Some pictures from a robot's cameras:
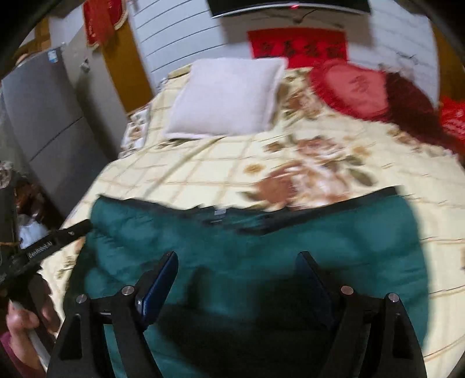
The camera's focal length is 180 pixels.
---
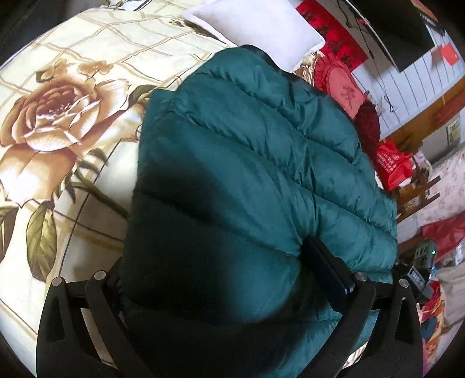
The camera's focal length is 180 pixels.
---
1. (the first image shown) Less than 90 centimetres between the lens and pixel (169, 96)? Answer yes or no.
yes
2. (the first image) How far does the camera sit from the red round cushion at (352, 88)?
Somewhere near 52.5 centimetres.
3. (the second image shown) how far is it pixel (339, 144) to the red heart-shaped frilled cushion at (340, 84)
That's roughly 93.5 centimetres.
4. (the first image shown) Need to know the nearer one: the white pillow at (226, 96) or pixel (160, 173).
Pixel (160, 173) is closer.
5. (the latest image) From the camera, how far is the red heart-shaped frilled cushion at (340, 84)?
That's 69.6 centimetres.
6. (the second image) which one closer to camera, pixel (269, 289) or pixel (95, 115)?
The closer one is pixel (269, 289).
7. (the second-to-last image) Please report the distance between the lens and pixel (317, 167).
Maybe 33.8 centimetres.
